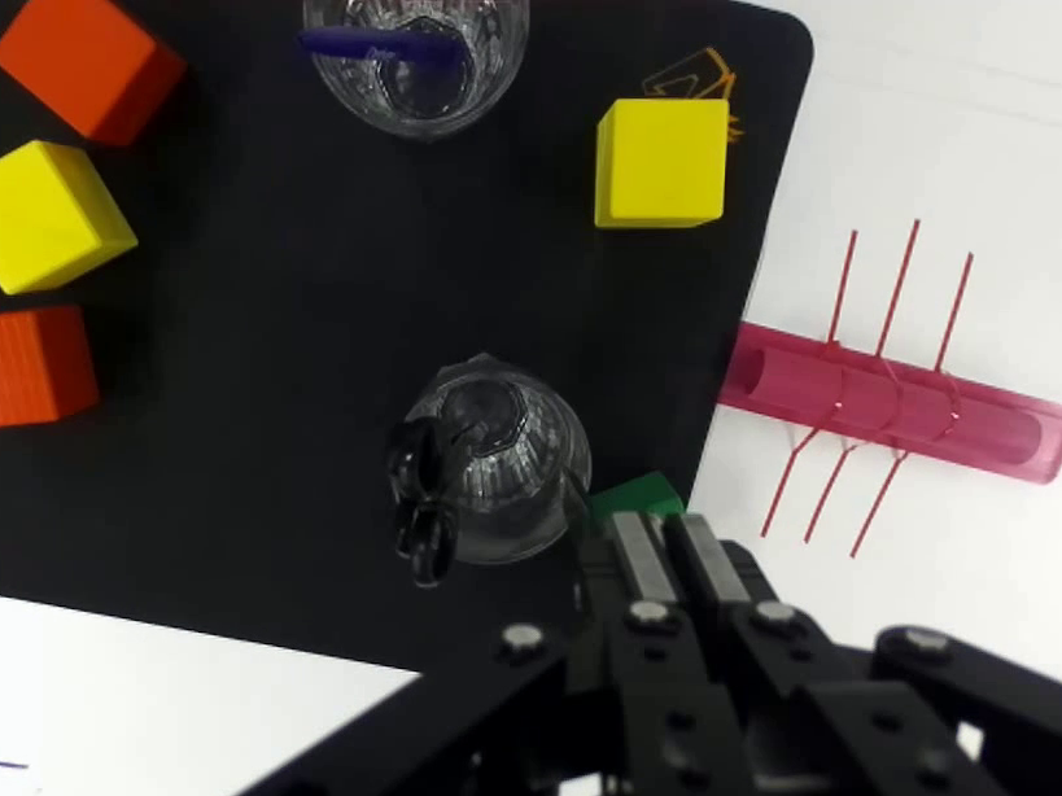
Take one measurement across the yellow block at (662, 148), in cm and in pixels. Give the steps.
Real size: about 5.3 cm
Edge pixels: (661, 227), (664, 99)
Size in pixels = sqrt((664 - 661)^2 + (227 - 99)^2) = 128 px
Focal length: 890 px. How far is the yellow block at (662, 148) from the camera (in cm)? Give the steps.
Distance = focal length * real size / size in pixels = 890 * 5.3 / 128 = 36.9 cm
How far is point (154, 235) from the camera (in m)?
0.435
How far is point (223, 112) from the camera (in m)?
0.422
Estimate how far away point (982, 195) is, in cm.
44.6
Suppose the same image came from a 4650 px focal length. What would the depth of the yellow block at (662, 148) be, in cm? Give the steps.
Distance = focal length * real size / size in pixels = 4650 * 5.3 / 128 = 192.5 cm
